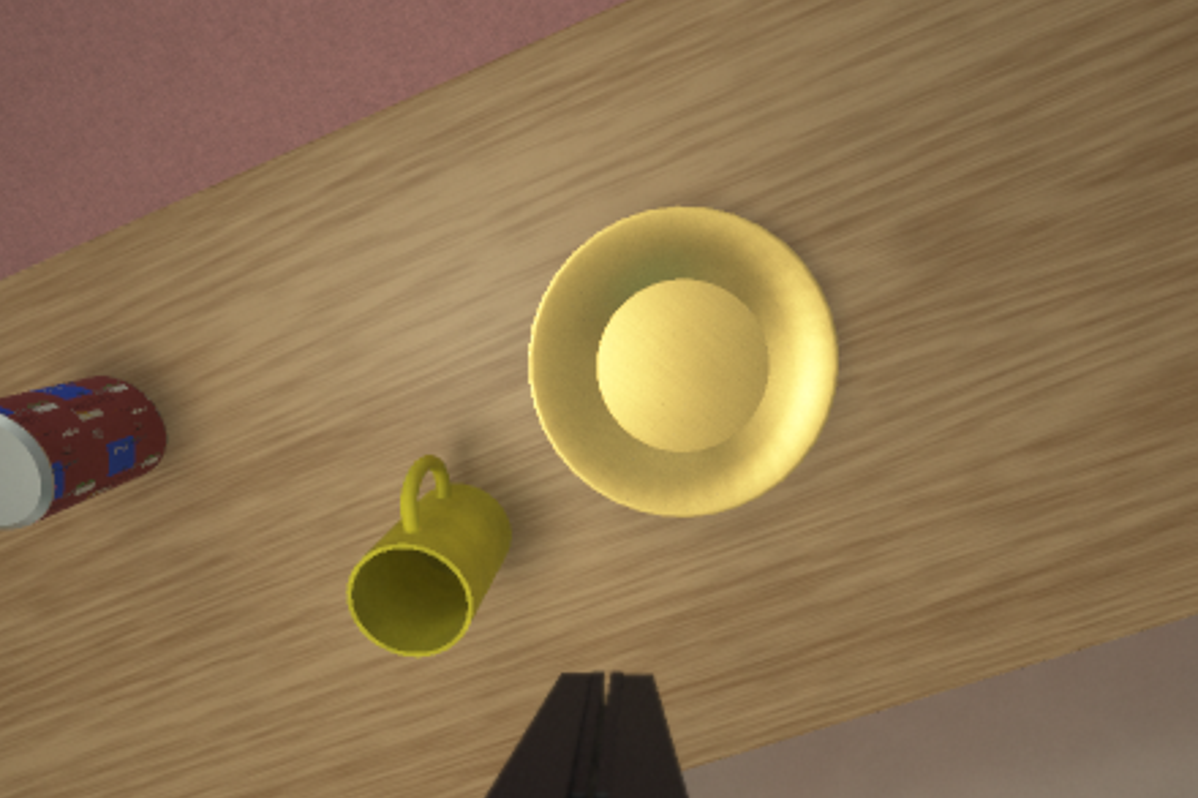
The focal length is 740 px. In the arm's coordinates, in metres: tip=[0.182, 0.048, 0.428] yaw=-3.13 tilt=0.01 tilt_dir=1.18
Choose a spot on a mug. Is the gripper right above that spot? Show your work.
Mug: pixel (417, 584)
Going straight down, the gripper lands at: (654, 368)
Gap right in the picture ≈ -0.167 m
Gap up in the picture ≈ -0.150 m
Picture right, in the arm's axes = (cos(yaw), sin(yaw)) = (cos(-3.13), sin(-3.13)) = (-1.000, -0.012)
Picture up, in the arm's axes = (-sin(yaw), cos(yaw)) = (0.012, -1.000)
Move = gap right · picture right + gap up · picture up = -0.167 · (-1.000, -0.012) + (-0.150) · (0.012, -1.000) = (0.165, 0.152) m
Target = tip + move = (0.182, 0.048) + (0.165, 0.152) = (0.347, 0.200) m
Length of the move = √(0.165² + 0.152²) = 0.224 m
Lined up (within 0.02 m)? 0.224 ≥ 0.02, so no
